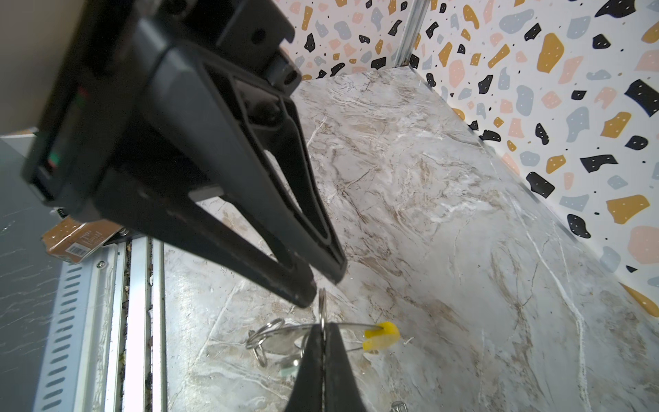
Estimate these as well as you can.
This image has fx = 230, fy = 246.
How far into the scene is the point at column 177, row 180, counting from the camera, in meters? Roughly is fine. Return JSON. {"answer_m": 0.08}
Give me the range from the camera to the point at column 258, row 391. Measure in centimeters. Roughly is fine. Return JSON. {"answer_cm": 28}
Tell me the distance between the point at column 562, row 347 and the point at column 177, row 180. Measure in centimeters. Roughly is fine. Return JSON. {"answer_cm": 53}
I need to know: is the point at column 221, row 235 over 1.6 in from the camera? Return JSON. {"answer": true}
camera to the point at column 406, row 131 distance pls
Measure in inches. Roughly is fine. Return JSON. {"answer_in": 22}
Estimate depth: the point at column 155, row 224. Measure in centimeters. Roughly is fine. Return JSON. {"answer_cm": 8}
